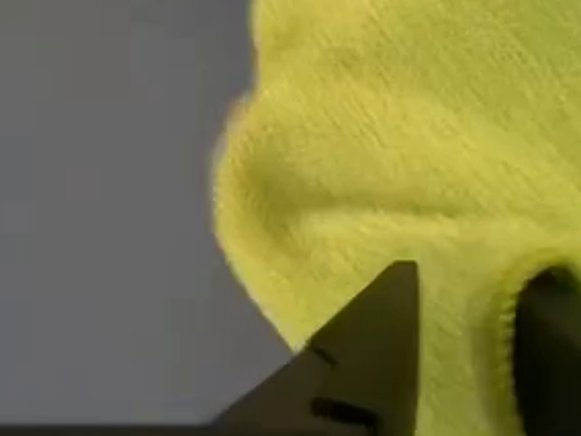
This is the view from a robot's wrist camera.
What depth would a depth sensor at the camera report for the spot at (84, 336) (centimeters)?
23.4
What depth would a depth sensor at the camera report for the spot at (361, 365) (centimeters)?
6.9
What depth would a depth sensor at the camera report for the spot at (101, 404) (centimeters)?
22.1
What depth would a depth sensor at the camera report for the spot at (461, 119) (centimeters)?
12.9
